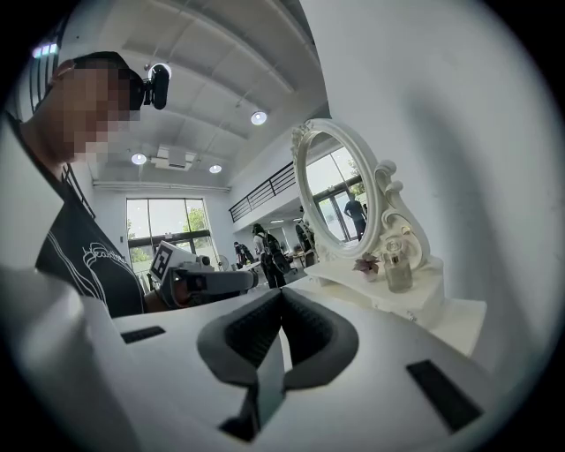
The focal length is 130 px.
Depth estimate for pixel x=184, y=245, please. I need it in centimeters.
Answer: 443.2 cm.
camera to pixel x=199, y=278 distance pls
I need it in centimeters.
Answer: 16.2 cm.
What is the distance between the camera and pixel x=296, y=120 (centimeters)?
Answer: 403.7 cm.
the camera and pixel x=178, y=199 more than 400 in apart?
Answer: No.
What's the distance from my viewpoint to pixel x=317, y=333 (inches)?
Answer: 2.5 in.
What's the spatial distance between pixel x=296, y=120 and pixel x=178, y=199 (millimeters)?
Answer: 5503 mm.
